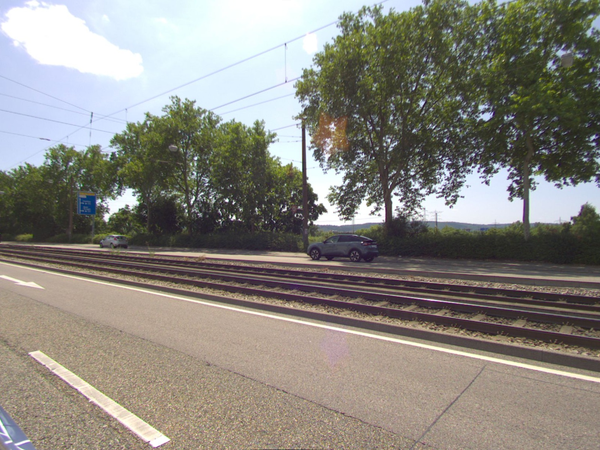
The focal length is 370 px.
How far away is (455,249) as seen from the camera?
2402 centimetres

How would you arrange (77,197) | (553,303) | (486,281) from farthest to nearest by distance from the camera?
(77,197), (486,281), (553,303)

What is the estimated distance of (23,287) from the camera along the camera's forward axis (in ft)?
34.6

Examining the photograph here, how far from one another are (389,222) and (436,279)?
53.1 feet

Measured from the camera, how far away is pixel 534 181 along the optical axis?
2570cm

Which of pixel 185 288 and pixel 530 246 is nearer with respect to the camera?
pixel 185 288

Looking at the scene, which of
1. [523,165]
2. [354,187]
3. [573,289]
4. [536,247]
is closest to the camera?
[573,289]

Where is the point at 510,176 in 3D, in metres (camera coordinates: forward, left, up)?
(26.33, -14.52, 3.28)

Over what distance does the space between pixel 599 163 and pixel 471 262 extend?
29.9ft

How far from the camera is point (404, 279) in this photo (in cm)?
1263

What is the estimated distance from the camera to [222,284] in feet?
38.9

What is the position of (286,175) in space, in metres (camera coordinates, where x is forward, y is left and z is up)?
(36.90, 1.32, 4.76)

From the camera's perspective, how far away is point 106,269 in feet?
55.7

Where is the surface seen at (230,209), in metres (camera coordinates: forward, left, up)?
(44.66, 8.36, 1.80)

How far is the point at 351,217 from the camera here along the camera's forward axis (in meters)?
31.0

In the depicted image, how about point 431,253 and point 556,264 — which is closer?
point 556,264

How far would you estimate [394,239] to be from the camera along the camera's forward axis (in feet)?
88.4

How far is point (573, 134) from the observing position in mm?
20183

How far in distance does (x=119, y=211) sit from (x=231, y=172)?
48.3 meters

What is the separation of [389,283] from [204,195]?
123ft

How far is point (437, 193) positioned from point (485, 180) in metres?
3.58

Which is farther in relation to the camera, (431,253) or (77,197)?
(77,197)

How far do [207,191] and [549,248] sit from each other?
36265 mm
